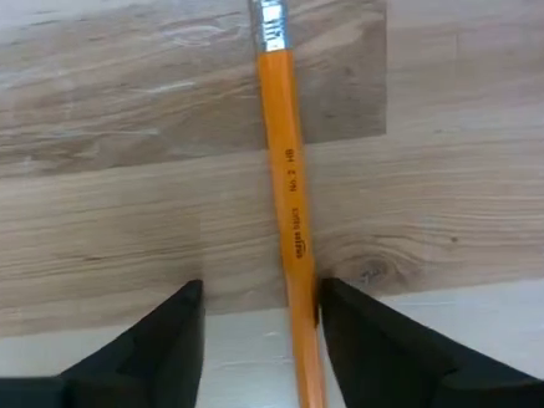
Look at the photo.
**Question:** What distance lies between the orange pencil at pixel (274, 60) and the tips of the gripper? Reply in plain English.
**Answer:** Straight-line range from the fingertips to the orange pencil at pixel (274, 60): 6.0 centimetres.

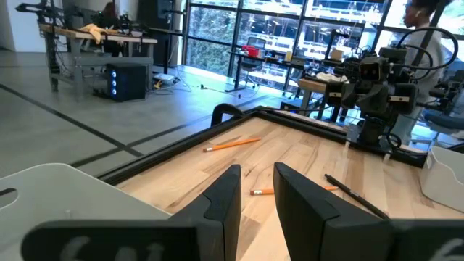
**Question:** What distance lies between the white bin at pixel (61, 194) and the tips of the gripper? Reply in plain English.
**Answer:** Straight-line range from the fingertips to the white bin at pixel (61, 194): 26.9 centimetres.

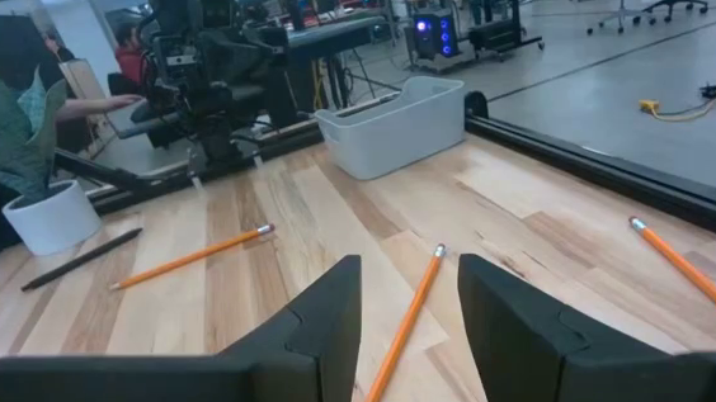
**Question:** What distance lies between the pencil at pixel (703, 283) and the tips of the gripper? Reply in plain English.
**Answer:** Straight-line range from the fingertips to the pencil at pixel (703, 283): 27.4 centimetres.

